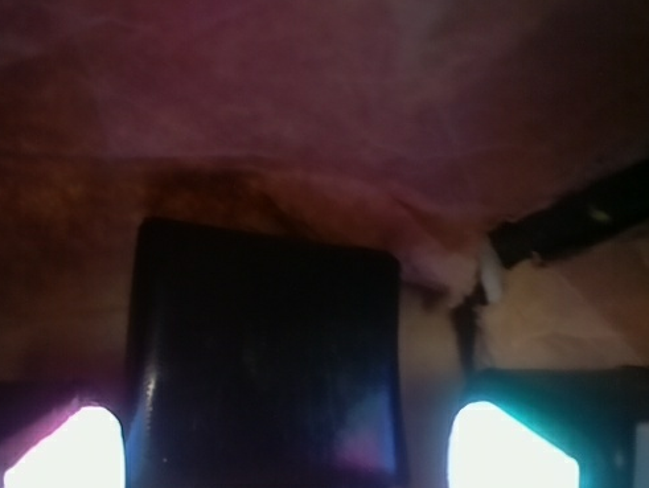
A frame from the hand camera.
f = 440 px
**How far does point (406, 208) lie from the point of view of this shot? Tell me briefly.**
Point (406, 208) sits 3.4 in from the camera.

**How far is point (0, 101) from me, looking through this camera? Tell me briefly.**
In camera coordinates, point (0, 101) has a depth of 2.6 in.

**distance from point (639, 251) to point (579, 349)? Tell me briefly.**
As the crow flies, point (639, 251) to point (579, 349) is 1.0 in.

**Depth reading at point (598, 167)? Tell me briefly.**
The image puts point (598, 167) at a depth of 2.6 in.

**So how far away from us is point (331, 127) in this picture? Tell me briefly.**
The range from the camera to point (331, 127) is 3.0 in.

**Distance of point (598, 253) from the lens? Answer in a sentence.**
In this image, the depth of point (598, 253) is roughly 2.9 in.

